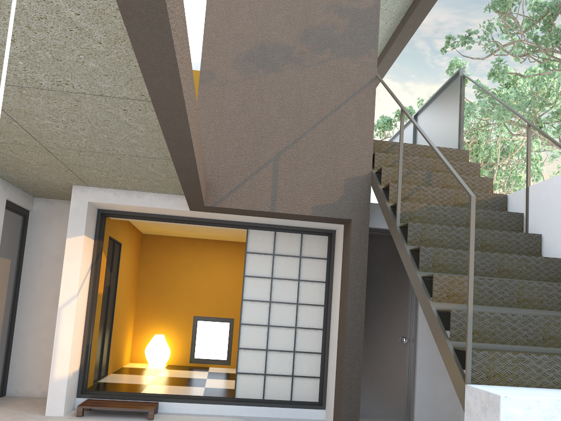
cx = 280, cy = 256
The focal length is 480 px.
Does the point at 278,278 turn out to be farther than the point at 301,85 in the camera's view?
Yes

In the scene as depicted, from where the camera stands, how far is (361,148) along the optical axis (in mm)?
4771

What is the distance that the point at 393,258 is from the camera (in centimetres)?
513

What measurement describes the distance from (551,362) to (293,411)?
295 cm

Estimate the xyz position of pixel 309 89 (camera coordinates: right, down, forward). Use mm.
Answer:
(284, -1648, 4770)

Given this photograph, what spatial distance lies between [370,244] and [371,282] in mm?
400

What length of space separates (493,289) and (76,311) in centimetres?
367

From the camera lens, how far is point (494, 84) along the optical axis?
16849 mm

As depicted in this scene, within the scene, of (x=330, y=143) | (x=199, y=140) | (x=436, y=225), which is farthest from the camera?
(x=330, y=143)

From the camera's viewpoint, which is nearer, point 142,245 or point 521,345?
point 521,345

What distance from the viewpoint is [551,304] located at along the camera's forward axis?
3285 mm

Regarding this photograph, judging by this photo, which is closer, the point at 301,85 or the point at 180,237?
the point at 301,85

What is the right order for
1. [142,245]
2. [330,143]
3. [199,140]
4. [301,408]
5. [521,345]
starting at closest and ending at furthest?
[521,345]
[199,140]
[330,143]
[301,408]
[142,245]

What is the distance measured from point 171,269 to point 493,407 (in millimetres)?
6200

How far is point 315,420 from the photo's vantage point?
5.06m

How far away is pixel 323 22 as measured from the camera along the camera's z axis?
486 centimetres

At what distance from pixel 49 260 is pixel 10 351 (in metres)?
1.05

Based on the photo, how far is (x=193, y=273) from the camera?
25.9 ft

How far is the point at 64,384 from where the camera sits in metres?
4.52

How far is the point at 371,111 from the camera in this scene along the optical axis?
4823mm

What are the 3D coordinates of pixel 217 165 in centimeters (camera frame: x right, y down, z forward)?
(-60, -86, 459)

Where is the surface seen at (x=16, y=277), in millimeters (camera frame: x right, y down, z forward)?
(-2872, 226, 5254)

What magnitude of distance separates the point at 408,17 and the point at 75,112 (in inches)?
204
